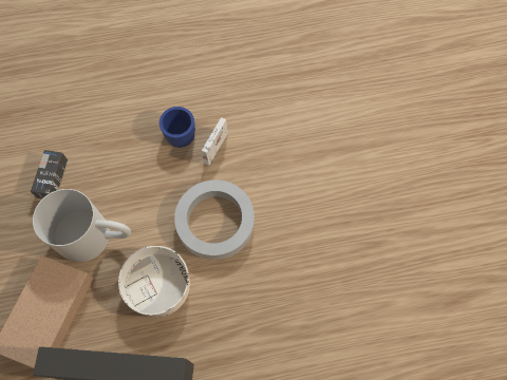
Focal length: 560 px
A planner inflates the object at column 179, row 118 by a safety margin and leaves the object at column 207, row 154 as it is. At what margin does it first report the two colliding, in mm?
30 millimeters

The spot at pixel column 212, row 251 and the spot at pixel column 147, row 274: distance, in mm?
95 millimeters

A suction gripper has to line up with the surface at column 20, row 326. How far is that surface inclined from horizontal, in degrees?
0°

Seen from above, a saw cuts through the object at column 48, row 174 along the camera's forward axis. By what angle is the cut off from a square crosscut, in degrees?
81°

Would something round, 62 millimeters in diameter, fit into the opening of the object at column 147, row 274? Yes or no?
yes

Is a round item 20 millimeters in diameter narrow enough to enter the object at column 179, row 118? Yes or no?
yes

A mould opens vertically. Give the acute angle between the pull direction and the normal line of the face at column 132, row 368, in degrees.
0°

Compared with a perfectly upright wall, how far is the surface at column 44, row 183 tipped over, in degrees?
89°

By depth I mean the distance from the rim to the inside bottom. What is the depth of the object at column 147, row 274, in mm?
31 millimeters

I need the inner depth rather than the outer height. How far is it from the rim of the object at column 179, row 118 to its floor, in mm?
32 millimeters

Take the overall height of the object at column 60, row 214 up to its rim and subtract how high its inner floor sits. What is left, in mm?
77 millimeters

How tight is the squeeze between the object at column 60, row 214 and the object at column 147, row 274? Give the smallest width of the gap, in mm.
23 millimeters

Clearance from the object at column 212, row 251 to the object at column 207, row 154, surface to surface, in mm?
33 millimeters

